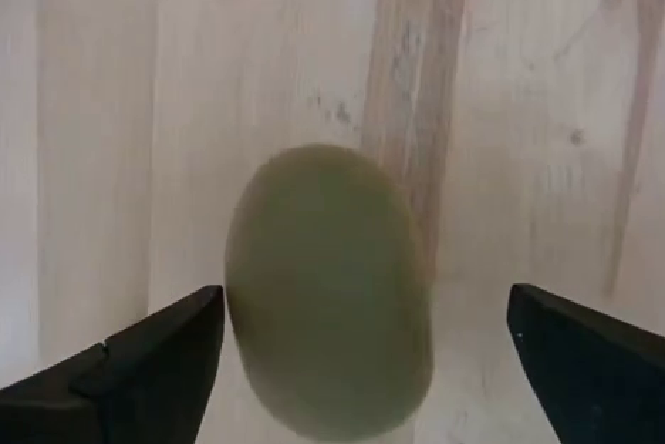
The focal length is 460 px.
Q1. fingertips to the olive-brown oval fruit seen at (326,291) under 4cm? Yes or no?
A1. yes

